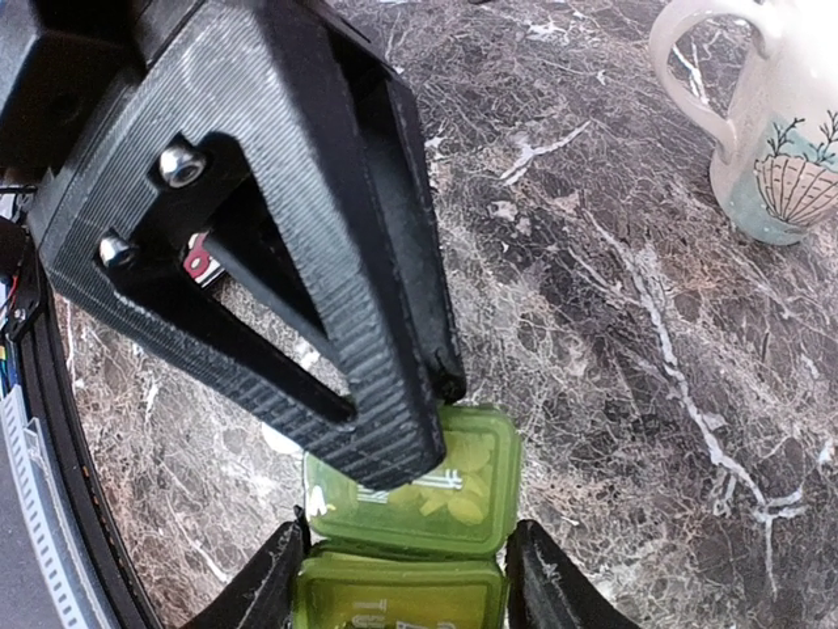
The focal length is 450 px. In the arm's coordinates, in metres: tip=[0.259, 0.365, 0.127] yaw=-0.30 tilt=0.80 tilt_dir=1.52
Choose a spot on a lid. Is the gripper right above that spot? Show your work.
Lid: at (342, 590)
Going straight down, the gripper lands at: (408, 543)
Gap right in the image ≈ -0.007 m
Gap up in the image ≈ -0.006 m
Image right, in the arm's axes = (cos(yaw), sin(yaw)) = (cos(-0.30), sin(-0.30)) = (0.955, -0.296)
Image up, in the arm's axes = (-sin(yaw), cos(yaw)) = (0.296, 0.955)
Move = gap right · image right + gap up · image up = -0.007 · (0.955, -0.296) + (-0.006) · (0.296, 0.955) = (-0.008, -0.004) m
Target = tip + move = (0.259, 0.365) + (-0.008, -0.004) = (0.251, 0.361) m
Length of the move = √((-0.008)² + (-0.004)²) = 0.009 m
Lined up (within 0.02 m)? 0.009 < 0.02, so yes
